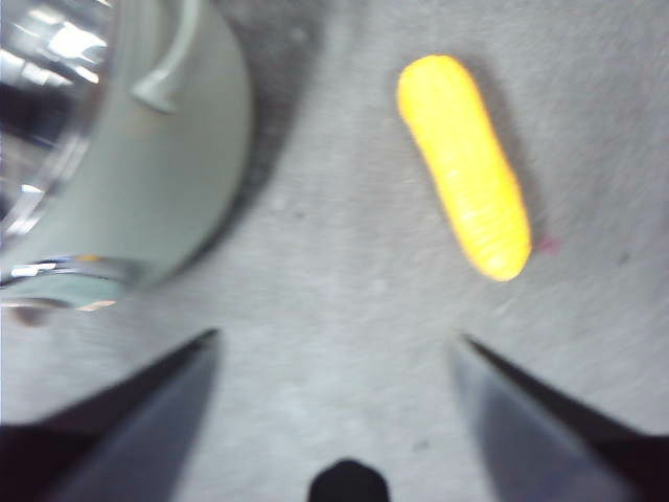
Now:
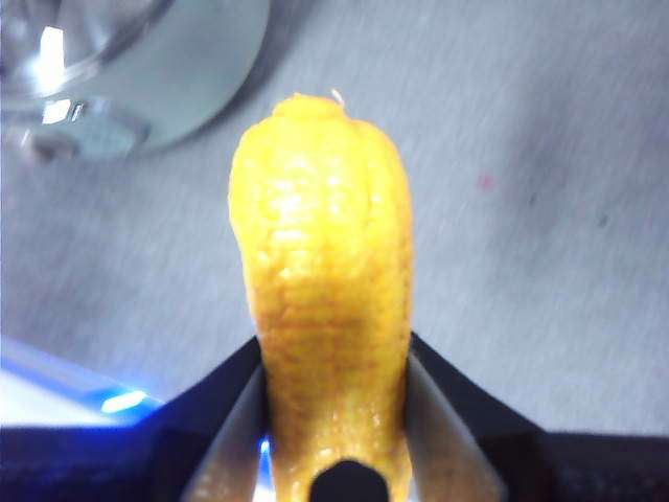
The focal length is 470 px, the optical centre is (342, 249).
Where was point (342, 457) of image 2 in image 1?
out of view
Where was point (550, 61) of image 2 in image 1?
[596, 69]
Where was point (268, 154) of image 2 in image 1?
moved
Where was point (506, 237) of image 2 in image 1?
[591, 318]
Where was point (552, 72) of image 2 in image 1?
[603, 82]
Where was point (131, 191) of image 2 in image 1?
[148, 329]
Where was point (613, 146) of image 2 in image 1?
out of view
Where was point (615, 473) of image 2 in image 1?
on the gripper
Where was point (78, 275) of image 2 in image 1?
hidden
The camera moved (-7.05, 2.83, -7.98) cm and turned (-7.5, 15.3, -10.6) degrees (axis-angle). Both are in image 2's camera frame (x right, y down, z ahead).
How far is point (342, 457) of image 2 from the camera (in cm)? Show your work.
Same point in image 1: out of view, so can't triangulate
Depth by eye ≈ 10.5 cm
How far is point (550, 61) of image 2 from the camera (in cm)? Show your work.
Same point in image 1: (596, 69)
Lens distortion: small
Corrected for the turn = (596, 69) rotated by (7.5, -15.3, 10.6) degrees = (492, 56)
Disparity in x = 492 - 550 = -58 px
Pixels from centre = 492 - 342 = 150 px
Depth = (focal length × move right - pixels from centre × move ahead) / disparity = (470 × (-7.05) - 150 × (-7.98)) / (-58) = (-3313.5 - (-1197)) / (-58) = -2116.5 / (-58) = 36.5 cm
